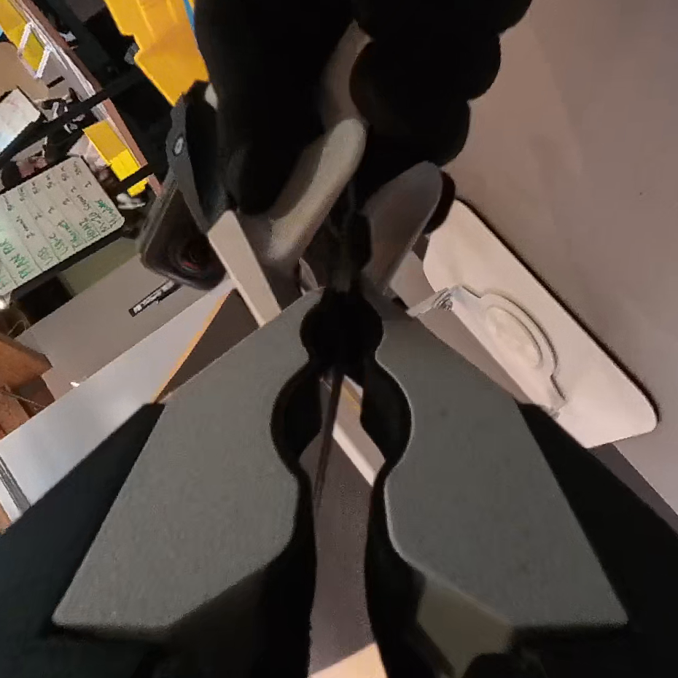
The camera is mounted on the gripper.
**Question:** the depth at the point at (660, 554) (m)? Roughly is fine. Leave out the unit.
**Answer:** 0.07

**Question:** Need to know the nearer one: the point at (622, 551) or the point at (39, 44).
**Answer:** point at (622, 551)

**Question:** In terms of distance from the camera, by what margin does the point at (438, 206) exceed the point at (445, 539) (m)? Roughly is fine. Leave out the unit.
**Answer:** 0.12

